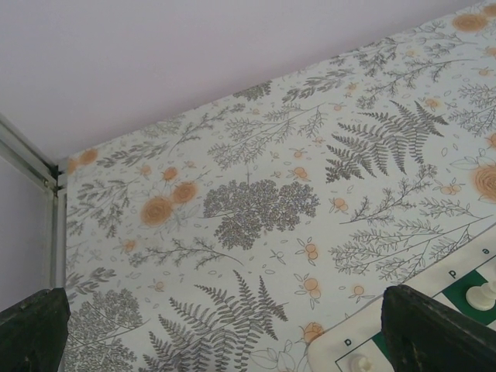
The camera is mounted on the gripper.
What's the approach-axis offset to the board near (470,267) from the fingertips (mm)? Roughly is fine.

168 mm

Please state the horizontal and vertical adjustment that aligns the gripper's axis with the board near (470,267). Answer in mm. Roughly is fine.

right 221 mm / down 120 mm

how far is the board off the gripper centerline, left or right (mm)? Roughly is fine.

right 221 mm

